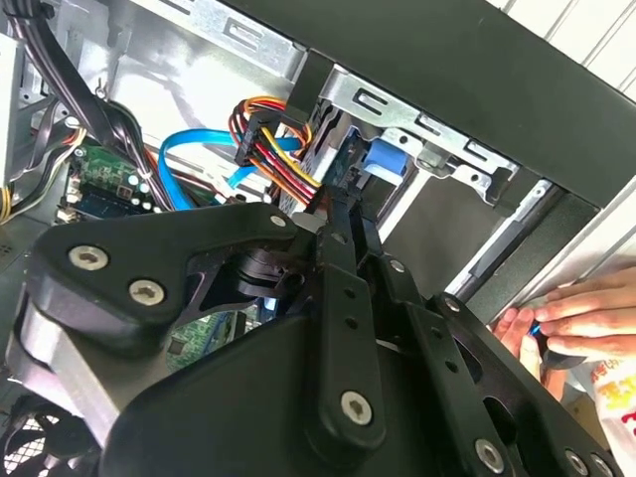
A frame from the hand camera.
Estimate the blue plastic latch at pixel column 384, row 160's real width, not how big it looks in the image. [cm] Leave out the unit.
1.6

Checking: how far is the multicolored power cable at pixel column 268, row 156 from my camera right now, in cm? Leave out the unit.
16.4

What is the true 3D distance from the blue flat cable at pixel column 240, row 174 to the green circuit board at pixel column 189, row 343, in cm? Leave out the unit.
23.5

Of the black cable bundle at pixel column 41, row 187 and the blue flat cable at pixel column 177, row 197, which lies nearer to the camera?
blue flat cable

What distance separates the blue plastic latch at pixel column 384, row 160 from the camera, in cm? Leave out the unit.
15.9

